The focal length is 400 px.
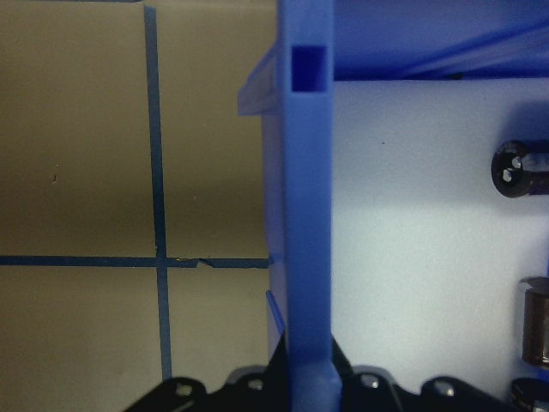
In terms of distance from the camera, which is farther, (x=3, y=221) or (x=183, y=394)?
(x=3, y=221)

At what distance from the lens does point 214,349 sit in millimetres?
404

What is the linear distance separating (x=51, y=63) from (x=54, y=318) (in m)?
0.243

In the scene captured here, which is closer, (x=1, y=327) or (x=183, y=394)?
(x=183, y=394)

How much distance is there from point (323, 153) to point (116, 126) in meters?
0.311

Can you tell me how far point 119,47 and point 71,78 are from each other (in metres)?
0.052

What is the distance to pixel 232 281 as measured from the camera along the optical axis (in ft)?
1.281

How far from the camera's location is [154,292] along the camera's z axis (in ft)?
1.284

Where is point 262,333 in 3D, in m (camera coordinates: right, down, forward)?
(-0.015, 0.130, 0.402)

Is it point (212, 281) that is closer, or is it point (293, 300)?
point (293, 300)

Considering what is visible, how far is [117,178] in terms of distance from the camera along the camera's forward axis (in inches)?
14.55

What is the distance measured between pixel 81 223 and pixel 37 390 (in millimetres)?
189

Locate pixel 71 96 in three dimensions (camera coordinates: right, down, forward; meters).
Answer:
(-0.185, -0.098, 0.355)

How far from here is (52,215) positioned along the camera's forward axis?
376mm

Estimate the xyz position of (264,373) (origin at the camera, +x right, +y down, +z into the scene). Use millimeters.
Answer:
(-4, 49, 116)

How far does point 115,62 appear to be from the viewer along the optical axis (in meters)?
0.350

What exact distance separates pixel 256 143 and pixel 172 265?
143mm

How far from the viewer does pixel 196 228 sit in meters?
0.380

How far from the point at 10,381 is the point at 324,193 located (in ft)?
1.510

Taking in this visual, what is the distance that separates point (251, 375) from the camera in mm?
114

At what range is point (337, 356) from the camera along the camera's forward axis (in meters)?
0.129
